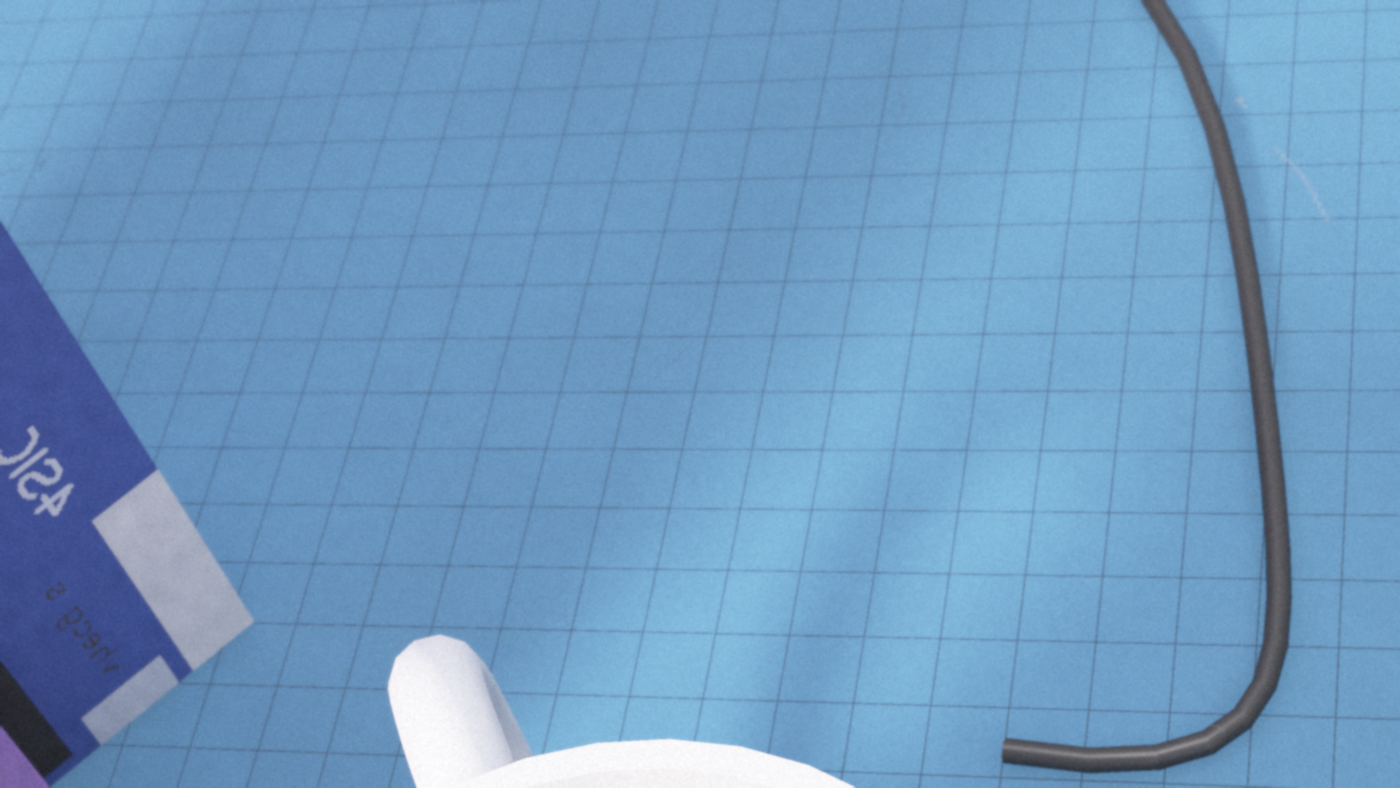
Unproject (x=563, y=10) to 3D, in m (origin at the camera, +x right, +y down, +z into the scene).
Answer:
(-0.021, -0.060, 0.438)

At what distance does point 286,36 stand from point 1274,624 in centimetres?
19.5

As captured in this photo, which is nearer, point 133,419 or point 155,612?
point 155,612

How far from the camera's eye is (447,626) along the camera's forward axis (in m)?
0.370

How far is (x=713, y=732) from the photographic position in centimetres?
35.0

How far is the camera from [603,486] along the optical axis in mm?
378

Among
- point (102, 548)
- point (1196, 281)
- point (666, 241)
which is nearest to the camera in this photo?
point (102, 548)

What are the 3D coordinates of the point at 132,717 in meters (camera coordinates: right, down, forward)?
(-0.075, 0.043, 0.371)

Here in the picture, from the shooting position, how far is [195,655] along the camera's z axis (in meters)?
0.373

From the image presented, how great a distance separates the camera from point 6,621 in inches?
13.66

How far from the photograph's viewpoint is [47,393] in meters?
0.332

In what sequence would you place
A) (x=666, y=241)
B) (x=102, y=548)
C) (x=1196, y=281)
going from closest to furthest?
1. (x=102, y=548)
2. (x=1196, y=281)
3. (x=666, y=241)

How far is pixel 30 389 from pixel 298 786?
0.065m

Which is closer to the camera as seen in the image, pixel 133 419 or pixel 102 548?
pixel 102 548

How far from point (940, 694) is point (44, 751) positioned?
0.116 meters

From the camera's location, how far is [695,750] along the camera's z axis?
258 mm

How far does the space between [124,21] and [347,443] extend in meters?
0.106

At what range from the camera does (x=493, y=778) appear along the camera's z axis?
0.855 ft

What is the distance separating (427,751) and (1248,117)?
17.3 cm

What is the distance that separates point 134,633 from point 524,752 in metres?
0.075

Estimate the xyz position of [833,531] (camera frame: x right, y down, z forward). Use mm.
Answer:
(17, 18, 365)

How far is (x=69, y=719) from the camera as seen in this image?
0.363 metres
